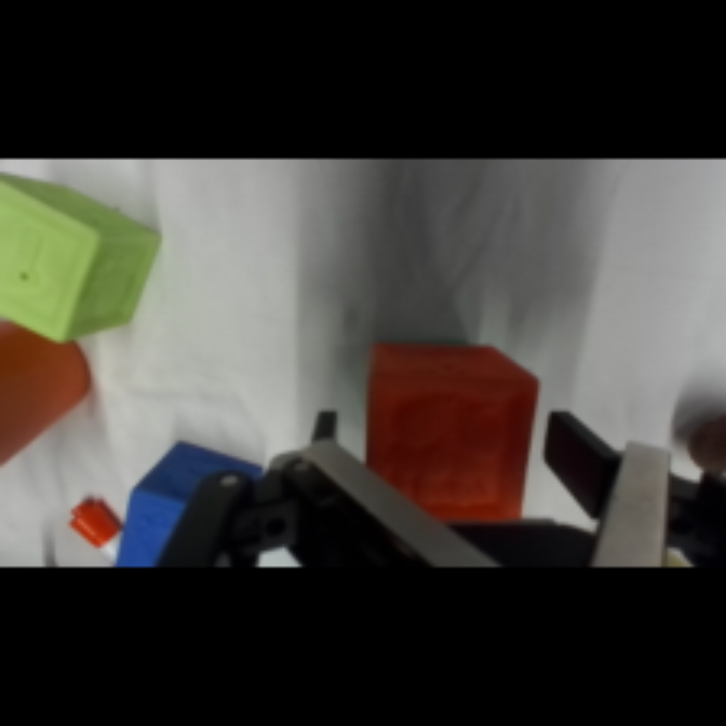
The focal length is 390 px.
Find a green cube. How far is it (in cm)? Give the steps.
Location: (72, 267)
Edges: (35, 329), (84, 199)
Span in pixels = sqrt((84 - 35)^2 + (329 - 199)^2) = 139 px
True span ≈ 6.4 cm
Depth = focal length * true span / span in pixels = 390 * 6.4 / 139 = 18.0 cm
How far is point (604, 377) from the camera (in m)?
0.223
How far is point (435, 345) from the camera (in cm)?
21.9
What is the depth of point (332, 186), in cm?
19.9
